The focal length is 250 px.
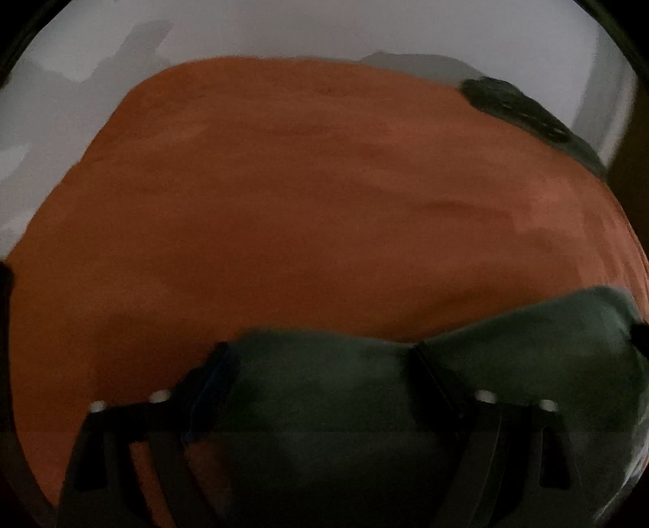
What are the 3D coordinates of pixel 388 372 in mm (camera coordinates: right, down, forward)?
(31, 45, 105)

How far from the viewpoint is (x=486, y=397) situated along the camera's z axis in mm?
67

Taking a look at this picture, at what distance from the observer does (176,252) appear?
17.0 centimetres

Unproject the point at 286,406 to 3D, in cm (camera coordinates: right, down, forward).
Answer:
(-1.5, 5.6, 9.5)

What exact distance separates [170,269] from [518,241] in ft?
1.048

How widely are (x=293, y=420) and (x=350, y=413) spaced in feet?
0.078

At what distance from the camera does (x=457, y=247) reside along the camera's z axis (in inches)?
7.29

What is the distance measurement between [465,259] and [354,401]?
0.148m

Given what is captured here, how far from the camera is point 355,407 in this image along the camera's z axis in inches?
3.63

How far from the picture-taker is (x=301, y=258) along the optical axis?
0.558 ft

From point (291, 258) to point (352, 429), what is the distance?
0.381 ft

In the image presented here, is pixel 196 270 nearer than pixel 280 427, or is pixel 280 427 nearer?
pixel 280 427

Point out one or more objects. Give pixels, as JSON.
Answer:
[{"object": "orange bed", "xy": [308, 211]}]

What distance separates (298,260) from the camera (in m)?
0.169

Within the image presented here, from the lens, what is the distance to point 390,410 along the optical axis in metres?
0.089

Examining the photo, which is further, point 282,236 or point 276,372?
point 282,236

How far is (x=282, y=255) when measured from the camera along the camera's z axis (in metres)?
0.171

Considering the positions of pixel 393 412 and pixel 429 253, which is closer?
pixel 393 412
